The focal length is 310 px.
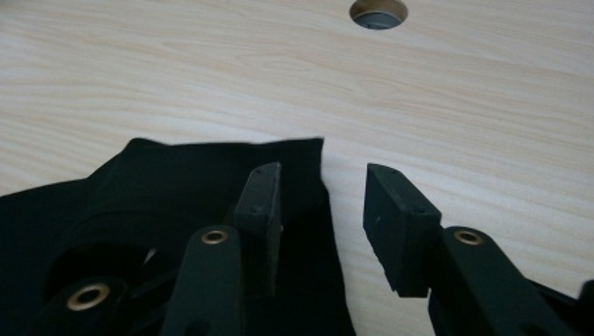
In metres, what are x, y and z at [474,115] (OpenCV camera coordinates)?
(0.121, -0.036, 0.206)

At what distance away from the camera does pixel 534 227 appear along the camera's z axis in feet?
0.545

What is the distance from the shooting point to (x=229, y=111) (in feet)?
0.737

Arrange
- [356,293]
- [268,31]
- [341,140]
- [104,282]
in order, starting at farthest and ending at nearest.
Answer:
[268,31] → [341,140] → [356,293] → [104,282]

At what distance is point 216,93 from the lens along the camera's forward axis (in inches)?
9.26

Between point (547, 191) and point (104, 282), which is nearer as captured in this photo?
point (104, 282)

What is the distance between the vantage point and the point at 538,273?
6.08 inches

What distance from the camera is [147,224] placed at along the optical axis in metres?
0.165

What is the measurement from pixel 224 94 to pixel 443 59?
0.561 ft

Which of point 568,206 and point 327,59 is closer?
point 568,206

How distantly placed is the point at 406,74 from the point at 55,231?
0.853ft

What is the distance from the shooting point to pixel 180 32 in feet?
0.908

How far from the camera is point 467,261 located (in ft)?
0.198

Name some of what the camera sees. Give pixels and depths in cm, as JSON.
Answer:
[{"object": "cloth", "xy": [174, 189], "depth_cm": 18.3}]

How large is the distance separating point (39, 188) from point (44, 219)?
2.5 centimetres

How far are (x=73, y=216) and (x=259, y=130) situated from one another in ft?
0.424

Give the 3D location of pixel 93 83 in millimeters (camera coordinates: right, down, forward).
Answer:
(-170, -70, 252)

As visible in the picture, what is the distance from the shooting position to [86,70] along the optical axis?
0.261 meters
